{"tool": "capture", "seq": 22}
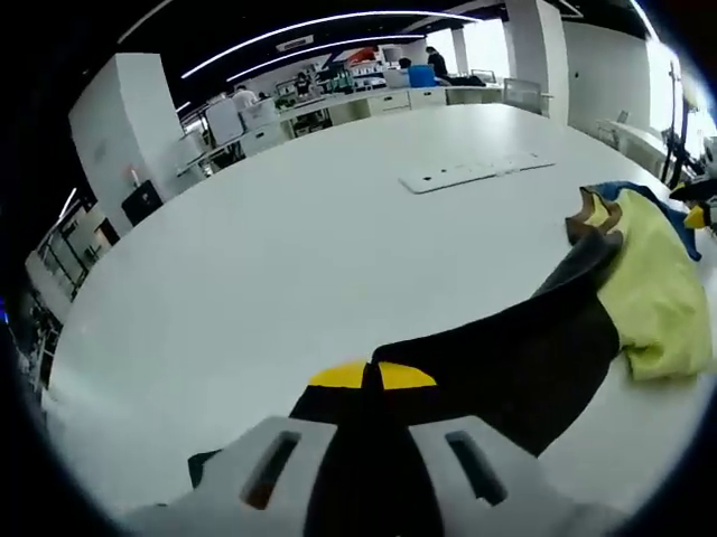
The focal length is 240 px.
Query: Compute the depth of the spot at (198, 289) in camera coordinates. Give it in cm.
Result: About 23.0 centimeters from the camera.
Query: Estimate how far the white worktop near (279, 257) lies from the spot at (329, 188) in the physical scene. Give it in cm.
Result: roughly 14.7 centimeters
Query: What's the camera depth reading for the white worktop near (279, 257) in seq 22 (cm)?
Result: Its depth is about 23.8 centimeters.
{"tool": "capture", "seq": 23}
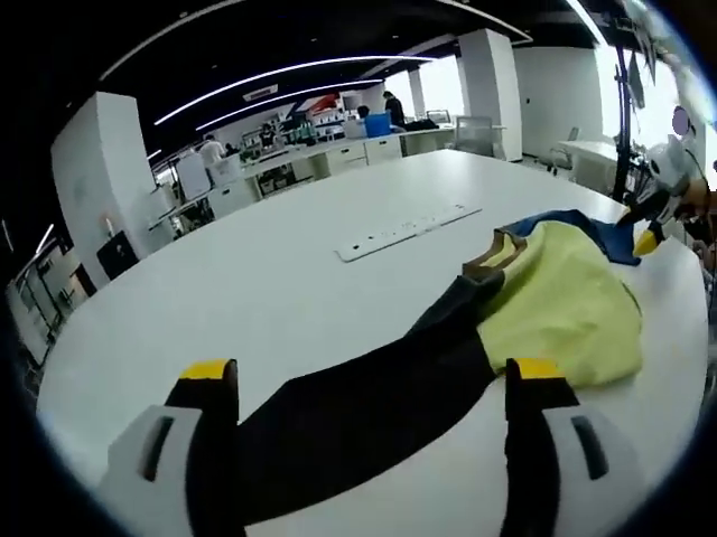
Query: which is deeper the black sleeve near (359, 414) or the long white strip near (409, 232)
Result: The more distant is the long white strip.
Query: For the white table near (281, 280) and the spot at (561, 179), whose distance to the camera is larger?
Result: The spot at (561, 179) is the more distant one.
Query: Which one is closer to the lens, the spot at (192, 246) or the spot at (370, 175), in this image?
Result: The closer one is the spot at (192, 246).
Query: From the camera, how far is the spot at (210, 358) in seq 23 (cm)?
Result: It's 23.5 centimeters away.
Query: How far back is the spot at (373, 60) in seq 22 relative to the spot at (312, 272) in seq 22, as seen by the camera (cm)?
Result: Something like 369.4 centimeters.
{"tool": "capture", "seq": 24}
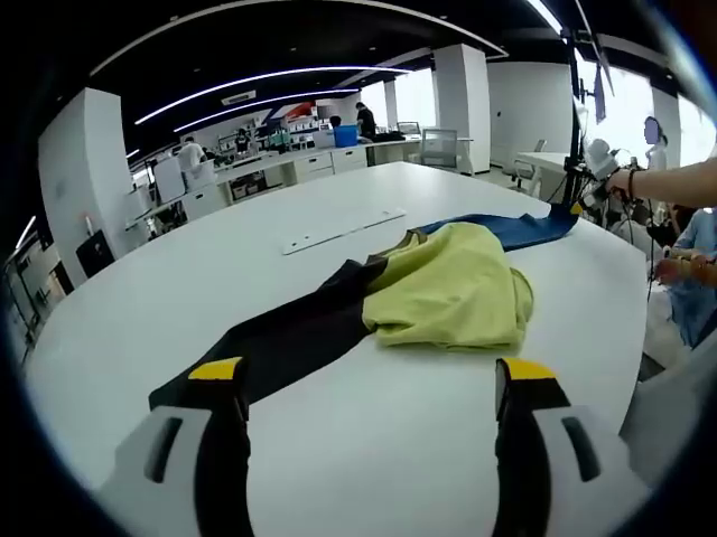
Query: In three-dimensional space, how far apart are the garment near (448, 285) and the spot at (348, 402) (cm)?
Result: About 20.5 centimeters, straight-line.
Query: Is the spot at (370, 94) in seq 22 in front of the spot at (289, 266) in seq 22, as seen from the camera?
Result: No.
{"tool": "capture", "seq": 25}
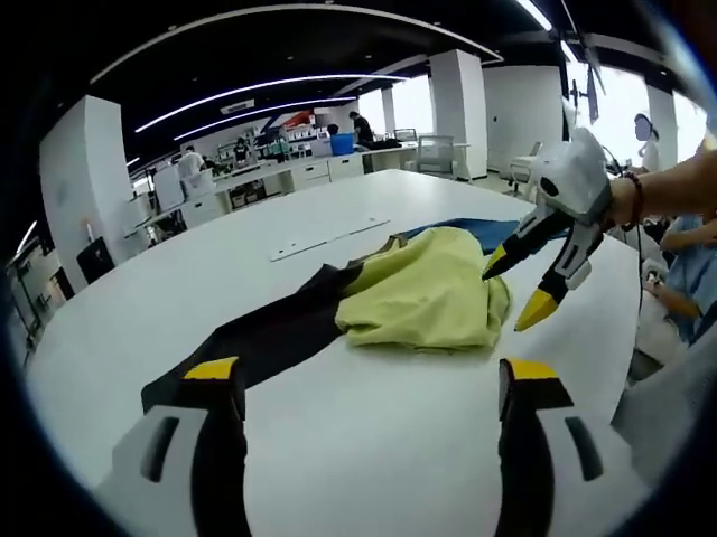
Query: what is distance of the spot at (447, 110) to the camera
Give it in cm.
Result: Close to 361.1 centimeters.
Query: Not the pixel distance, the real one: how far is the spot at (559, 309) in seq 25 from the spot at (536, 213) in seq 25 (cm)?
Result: Around 14.6 centimeters.
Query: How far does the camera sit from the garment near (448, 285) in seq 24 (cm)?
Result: The depth is 31.9 centimeters.
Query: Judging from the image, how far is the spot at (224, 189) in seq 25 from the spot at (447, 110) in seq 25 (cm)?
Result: The distance is about 400.6 centimeters.
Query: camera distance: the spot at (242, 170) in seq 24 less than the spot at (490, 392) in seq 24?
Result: No.
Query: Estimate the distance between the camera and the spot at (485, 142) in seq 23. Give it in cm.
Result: Close to 221.1 centimeters.
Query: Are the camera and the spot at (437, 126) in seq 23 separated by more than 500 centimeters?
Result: No.
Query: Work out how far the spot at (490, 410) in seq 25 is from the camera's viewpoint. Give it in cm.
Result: Somewhere near 16.8 centimeters.
